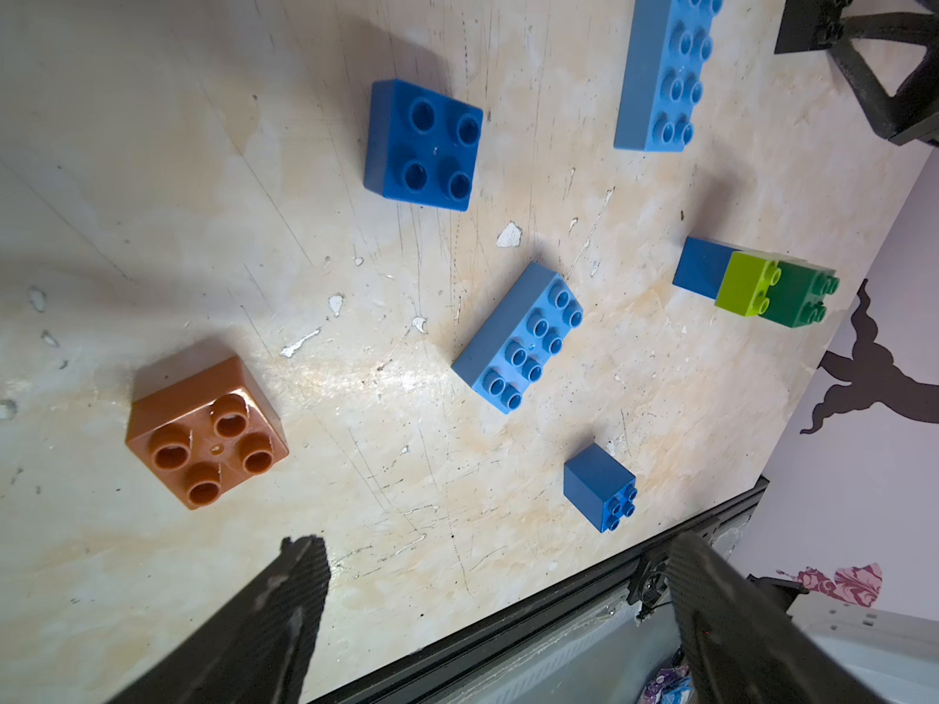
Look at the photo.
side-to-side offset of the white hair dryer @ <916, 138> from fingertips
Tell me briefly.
This photo doesn't show any white hair dryer.
Where in the image do you see a blue square studded brick, and how far from the camera (in metres)?
<422, 145>, 0.122 metres
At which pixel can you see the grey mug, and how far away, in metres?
I don't see the grey mug anywhere in the frame.
What distance along the pointing axis separates the jaws from the brown square studded brick? Use a full sentence.
In the pointing direction, the distance still to close between the jaws and the brown square studded brick is 0.031 metres.
